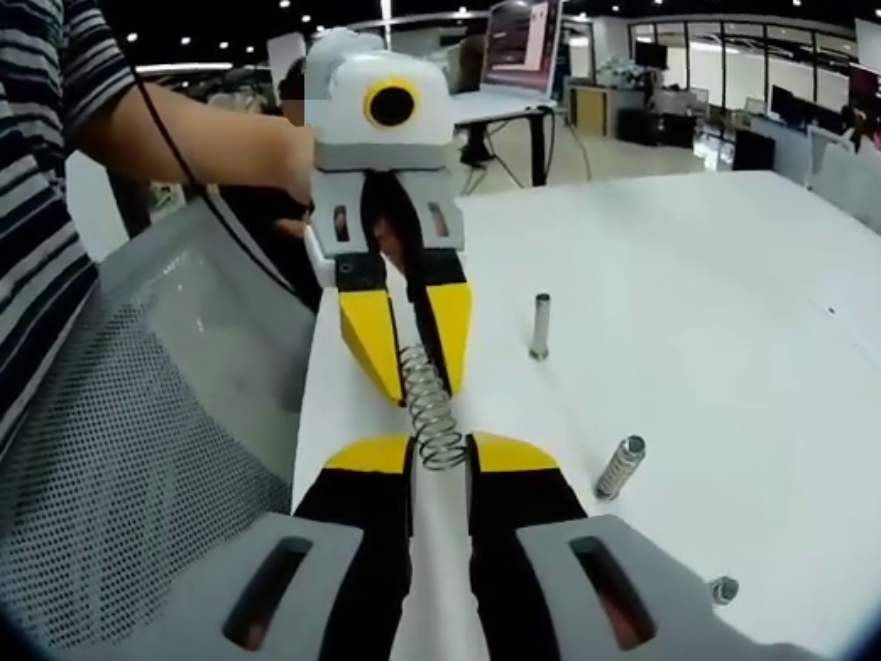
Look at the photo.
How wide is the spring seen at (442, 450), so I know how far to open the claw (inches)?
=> Just about 0.6 inches.
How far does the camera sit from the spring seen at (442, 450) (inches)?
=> The depth is 4.6 inches.
